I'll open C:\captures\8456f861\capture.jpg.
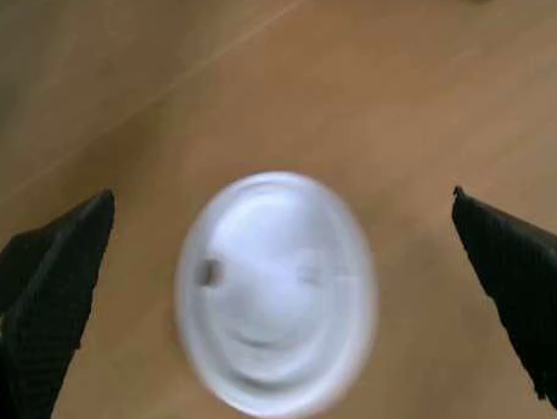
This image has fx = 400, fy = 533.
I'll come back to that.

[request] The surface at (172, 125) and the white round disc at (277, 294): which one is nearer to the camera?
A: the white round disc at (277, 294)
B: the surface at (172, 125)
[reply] A
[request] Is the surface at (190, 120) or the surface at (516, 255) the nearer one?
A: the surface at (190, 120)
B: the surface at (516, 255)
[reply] B
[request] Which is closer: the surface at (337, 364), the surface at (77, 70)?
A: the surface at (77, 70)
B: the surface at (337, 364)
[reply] B
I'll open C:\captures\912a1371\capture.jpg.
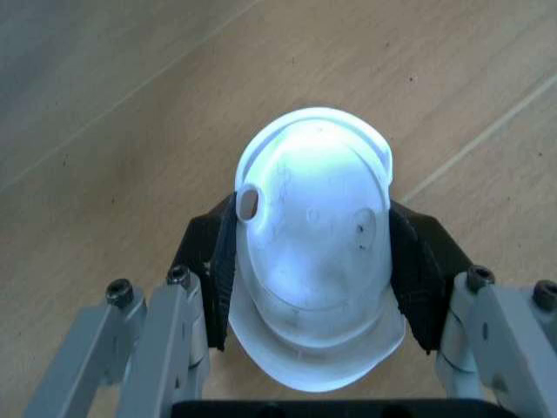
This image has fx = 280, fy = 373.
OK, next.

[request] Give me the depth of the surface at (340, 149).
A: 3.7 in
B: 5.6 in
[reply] B
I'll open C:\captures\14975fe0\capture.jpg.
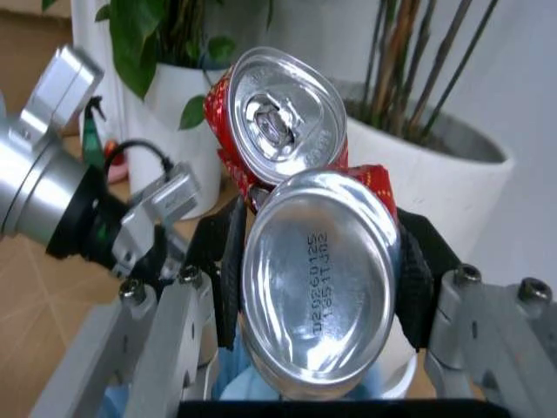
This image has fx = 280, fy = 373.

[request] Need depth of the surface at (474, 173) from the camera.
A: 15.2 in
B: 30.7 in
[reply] A
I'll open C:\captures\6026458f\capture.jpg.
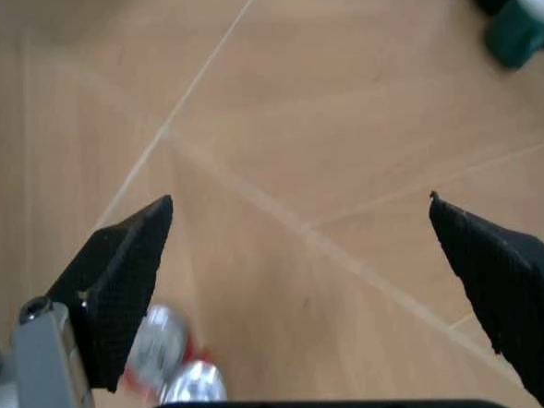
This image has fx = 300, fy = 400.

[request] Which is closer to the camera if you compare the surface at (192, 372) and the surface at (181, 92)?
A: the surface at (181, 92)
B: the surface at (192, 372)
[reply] B
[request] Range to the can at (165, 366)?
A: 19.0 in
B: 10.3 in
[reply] B
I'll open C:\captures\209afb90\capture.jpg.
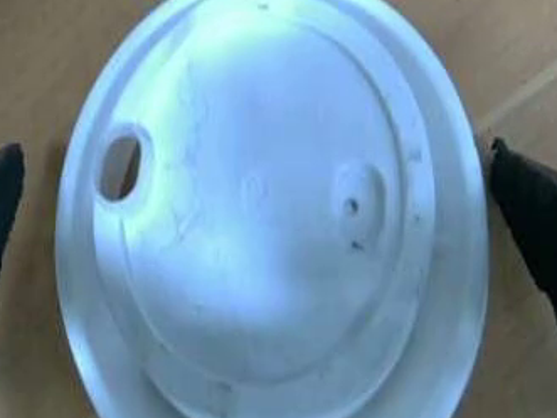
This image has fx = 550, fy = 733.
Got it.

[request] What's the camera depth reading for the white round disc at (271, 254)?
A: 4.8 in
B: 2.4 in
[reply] A
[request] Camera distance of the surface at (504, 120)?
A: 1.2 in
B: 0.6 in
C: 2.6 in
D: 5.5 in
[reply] D
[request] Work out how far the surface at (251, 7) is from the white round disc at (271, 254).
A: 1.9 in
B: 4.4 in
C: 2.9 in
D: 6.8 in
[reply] A
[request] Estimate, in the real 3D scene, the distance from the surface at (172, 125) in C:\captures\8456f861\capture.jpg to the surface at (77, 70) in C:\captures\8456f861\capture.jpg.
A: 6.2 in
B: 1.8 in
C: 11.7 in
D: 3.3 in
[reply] D
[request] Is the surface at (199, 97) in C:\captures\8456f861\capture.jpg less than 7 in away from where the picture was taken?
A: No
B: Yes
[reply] A
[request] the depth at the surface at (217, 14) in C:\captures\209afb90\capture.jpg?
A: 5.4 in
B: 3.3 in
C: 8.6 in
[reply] A
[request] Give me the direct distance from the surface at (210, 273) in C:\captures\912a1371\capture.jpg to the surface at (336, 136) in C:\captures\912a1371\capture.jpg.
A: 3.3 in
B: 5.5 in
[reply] A
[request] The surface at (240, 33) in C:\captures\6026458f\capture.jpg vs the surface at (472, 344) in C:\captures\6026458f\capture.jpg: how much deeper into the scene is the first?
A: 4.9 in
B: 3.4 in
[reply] B
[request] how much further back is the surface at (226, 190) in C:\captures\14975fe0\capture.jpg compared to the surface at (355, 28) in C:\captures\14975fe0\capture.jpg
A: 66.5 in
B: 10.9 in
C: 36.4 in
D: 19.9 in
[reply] B
